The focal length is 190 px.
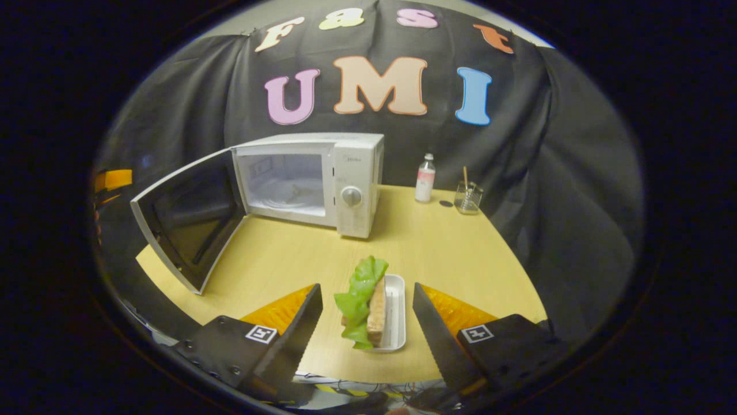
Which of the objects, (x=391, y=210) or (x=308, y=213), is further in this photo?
(x=391, y=210)

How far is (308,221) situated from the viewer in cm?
49.1

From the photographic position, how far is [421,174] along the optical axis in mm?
601

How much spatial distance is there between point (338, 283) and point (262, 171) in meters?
0.476

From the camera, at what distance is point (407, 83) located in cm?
52.3

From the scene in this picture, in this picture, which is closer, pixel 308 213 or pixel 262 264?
pixel 262 264

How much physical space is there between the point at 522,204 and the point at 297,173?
1033 mm

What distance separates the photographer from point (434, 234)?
490mm

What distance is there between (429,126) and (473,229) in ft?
1.494

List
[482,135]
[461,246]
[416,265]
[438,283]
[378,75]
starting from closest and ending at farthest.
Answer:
[438,283] < [416,265] < [461,246] < [378,75] < [482,135]

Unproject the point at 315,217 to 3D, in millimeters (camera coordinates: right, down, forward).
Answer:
(-147, 19, 480)

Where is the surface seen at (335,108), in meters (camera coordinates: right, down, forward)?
(-0.138, -0.460, 0.613)

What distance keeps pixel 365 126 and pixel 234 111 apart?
0.738m

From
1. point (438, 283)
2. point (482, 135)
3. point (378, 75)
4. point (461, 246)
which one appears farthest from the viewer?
point (482, 135)

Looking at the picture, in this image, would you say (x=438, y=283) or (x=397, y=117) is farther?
(x=397, y=117)

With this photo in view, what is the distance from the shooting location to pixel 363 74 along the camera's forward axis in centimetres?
52.1

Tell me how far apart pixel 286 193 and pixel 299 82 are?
55.9cm

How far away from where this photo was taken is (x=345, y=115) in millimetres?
626

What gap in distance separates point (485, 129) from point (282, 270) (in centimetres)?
86.9

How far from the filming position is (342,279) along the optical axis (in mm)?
346

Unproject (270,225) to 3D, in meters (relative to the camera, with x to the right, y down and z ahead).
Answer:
(-0.292, 0.046, 0.483)

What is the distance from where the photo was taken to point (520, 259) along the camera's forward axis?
72.6 cm

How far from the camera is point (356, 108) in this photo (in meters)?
0.605
